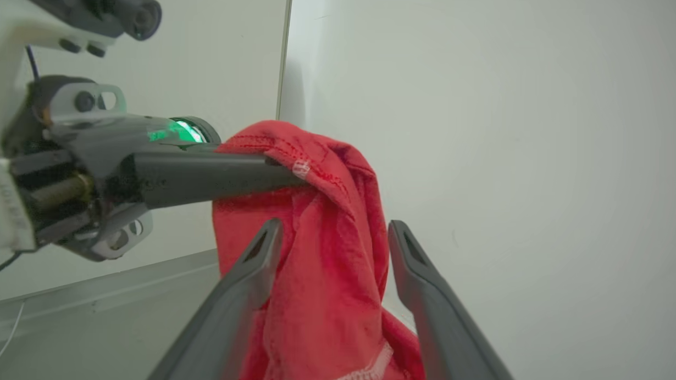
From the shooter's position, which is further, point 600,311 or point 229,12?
point 229,12

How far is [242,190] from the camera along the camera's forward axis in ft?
0.358

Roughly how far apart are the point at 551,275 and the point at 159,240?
2.975 feet

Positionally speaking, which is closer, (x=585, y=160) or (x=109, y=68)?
(x=585, y=160)

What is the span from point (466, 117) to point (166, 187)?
60.8 cm

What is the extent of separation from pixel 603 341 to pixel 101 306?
1.104 m

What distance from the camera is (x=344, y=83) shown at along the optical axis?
33.79 inches

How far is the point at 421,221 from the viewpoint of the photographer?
27.18 inches

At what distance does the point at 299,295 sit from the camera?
4.14 inches

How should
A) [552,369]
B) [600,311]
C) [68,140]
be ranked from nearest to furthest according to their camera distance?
[68,140], [600,311], [552,369]

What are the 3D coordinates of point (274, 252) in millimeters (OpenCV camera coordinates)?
(-22, 22, 93)

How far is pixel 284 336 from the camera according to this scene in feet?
0.334

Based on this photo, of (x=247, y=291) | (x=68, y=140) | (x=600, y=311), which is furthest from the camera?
(x=600, y=311)

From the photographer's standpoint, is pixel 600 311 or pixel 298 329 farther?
pixel 600 311

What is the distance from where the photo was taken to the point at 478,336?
0.190 feet

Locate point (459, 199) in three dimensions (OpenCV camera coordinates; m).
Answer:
(0.276, 0.022, 0.606)

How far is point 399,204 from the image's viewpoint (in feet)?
2.426

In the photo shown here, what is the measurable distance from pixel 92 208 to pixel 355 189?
4.01 inches

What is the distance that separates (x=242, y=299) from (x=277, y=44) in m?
0.782

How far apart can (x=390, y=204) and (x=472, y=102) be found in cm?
32.3

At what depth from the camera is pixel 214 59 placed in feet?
2.025

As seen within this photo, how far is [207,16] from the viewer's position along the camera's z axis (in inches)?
20.89

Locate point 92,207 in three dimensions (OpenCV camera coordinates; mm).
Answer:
(-93, 7, 99)
